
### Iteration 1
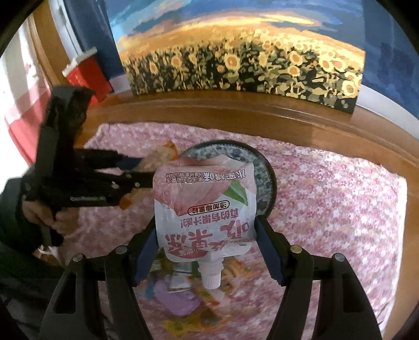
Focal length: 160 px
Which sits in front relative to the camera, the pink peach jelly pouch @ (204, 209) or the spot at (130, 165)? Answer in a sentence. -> Between the spot at (130, 165) and the pink peach jelly pouch @ (204, 209), the nearer to the camera turns out to be the pink peach jelly pouch @ (204, 209).

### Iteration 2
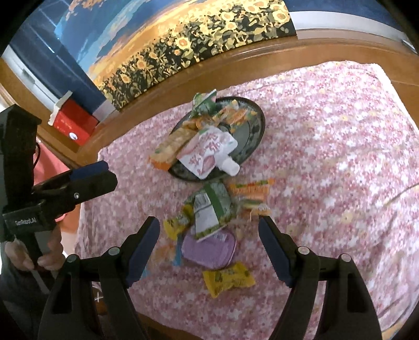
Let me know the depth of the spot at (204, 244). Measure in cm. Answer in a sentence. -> The spot at (204, 244) lies at roughly 16.1 cm from the camera.
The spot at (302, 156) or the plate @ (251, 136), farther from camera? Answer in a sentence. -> Of the pair the spot at (302, 156) and the plate @ (251, 136), the one farther out is the plate @ (251, 136).
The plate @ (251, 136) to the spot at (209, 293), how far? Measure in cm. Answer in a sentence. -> The Euclidean distance from the plate @ (251, 136) to the spot at (209, 293) measures 20.5 cm.
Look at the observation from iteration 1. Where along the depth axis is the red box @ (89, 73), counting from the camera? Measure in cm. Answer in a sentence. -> Seen from the camera, the red box @ (89, 73) lies at a depth of 36.4 cm.

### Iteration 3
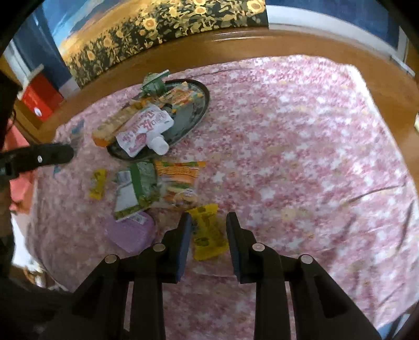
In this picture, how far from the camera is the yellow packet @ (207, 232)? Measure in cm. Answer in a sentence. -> The estimated depth of the yellow packet @ (207, 232) from the camera is 12.4 cm.
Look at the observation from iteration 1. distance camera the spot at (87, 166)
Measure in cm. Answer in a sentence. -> Seen from the camera, the spot at (87, 166) lies at a depth of 16.1 cm.
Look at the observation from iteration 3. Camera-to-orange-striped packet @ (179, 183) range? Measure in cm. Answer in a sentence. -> The orange-striped packet @ (179, 183) has a depth from the camera of 14.1 cm.
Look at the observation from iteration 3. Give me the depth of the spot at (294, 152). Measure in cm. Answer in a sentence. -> From the lens, the spot at (294, 152) is about 14.5 cm away.
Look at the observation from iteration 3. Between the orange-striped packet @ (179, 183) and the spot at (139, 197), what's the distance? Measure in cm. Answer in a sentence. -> From the orange-striped packet @ (179, 183) to the spot at (139, 197) it is 4.0 cm.
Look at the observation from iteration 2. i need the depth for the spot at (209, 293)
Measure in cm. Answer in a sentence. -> From the lens, the spot at (209, 293) is about 13.0 cm away.
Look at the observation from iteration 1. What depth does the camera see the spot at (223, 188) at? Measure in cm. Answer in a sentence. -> From where the picture was taken, the spot at (223, 188) is about 10.5 cm away.
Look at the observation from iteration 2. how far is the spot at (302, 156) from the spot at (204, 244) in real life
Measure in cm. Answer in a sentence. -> The spot at (302, 156) lies at a distance from the spot at (204, 244) of about 15.1 cm.
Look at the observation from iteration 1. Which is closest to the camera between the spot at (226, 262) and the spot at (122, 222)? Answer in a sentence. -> In the depth comparison of the spot at (226, 262) and the spot at (122, 222), the closer one is the spot at (226, 262).
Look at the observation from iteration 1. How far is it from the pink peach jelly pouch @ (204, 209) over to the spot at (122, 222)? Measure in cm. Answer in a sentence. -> A string stretched from the pink peach jelly pouch @ (204, 209) to the spot at (122, 222) would measure 21.0 cm.
